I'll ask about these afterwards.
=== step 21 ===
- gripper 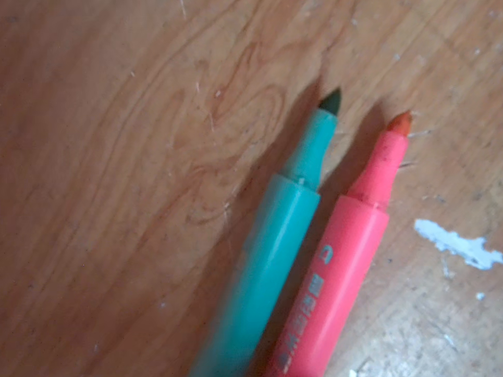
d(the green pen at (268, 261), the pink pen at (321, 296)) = 1.7 centimeters
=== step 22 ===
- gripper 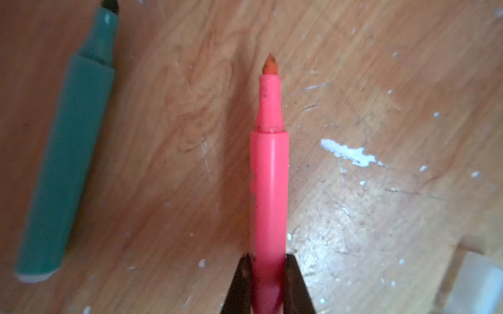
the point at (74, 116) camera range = 9.1 centimeters
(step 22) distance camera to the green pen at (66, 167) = 9.5 centimeters
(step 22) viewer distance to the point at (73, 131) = 9.2 centimeters
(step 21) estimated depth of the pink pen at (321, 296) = 9.5 centimeters
